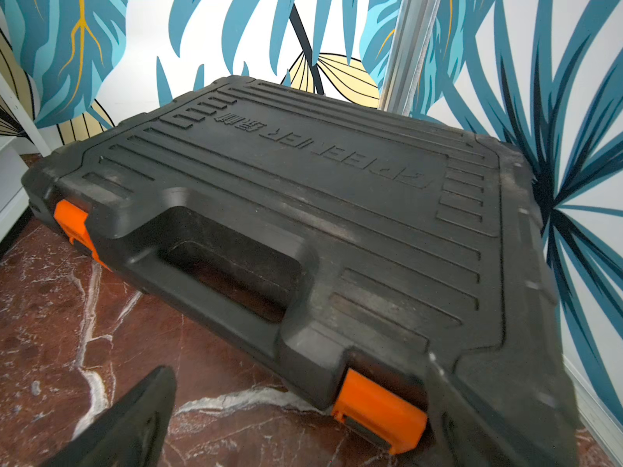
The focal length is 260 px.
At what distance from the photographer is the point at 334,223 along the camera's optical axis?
0.171m

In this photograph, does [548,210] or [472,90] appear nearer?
[548,210]

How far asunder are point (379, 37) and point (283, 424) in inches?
17.99

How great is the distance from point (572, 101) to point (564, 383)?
0.737 feet

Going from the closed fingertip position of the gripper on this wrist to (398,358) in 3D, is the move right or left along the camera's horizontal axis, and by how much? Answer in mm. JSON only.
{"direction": "right", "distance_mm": 42}

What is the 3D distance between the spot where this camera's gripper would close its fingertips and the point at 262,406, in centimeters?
9.6

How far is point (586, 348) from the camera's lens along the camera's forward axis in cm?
24.7

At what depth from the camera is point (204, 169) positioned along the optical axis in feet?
0.656

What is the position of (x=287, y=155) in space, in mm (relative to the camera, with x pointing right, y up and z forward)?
(-21, 62, 222)

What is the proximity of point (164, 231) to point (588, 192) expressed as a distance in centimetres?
33.8

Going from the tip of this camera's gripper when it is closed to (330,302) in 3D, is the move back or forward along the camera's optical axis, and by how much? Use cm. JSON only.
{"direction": "forward", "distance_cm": 3.6}

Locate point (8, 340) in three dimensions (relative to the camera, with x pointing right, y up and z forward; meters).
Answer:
(-0.220, -0.072, 0.180)

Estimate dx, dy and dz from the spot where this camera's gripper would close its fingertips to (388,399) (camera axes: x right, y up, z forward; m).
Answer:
(0.038, -0.019, 0.023)

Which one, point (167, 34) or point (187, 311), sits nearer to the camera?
point (187, 311)

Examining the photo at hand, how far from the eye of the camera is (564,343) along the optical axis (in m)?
0.264

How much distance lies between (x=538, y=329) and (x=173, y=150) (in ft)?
0.862

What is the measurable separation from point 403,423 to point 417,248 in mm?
85

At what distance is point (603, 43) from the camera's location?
0.672 feet

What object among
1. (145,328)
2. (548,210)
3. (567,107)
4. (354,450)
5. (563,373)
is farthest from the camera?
(548,210)

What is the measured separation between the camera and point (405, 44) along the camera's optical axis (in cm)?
38.4

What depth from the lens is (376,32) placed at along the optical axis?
1.255 feet

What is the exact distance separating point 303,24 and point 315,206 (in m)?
0.302

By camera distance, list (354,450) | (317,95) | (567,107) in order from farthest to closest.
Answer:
(317,95) > (567,107) > (354,450)

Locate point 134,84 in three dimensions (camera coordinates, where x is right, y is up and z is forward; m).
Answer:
(-0.244, 0.191, 0.345)

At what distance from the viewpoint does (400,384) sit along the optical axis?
11.7 centimetres

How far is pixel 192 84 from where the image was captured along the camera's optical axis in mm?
363

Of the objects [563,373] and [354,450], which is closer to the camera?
[563,373]
